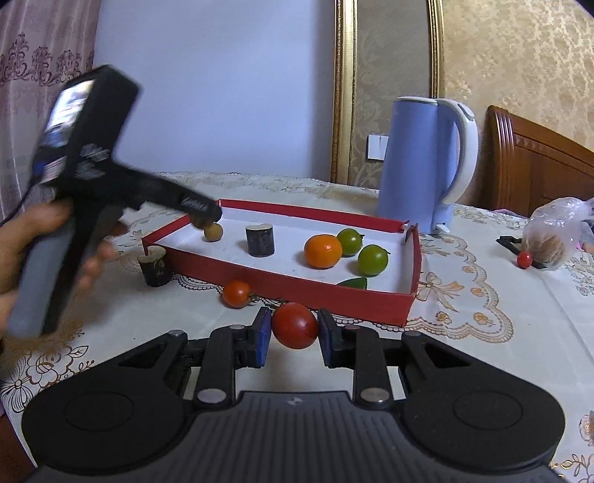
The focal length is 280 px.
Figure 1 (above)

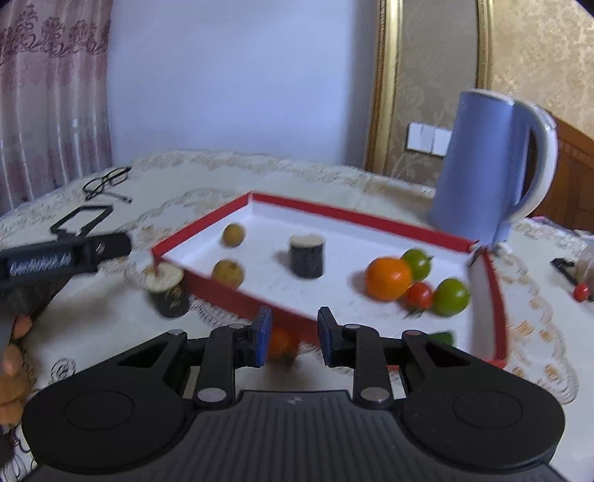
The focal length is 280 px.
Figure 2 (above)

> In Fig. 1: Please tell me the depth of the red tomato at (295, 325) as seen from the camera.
Estimated at 12.6 cm.
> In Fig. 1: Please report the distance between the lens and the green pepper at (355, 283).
The green pepper at (355, 283) sits about 24.4 cm away.
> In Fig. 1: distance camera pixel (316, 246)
Looks like 31.4 cm.
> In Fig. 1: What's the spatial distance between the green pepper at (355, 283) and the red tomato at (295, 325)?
My estimate is 13.0 cm.
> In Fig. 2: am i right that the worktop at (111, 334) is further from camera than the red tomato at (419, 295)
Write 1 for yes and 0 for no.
0
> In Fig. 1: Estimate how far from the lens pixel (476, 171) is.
Pixel (476, 171) sits about 91.0 cm away.
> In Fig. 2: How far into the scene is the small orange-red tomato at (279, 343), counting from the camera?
17.6 cm from the camera.
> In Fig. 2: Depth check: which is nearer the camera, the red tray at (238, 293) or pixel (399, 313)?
The red tray at (238, 293) is closer.
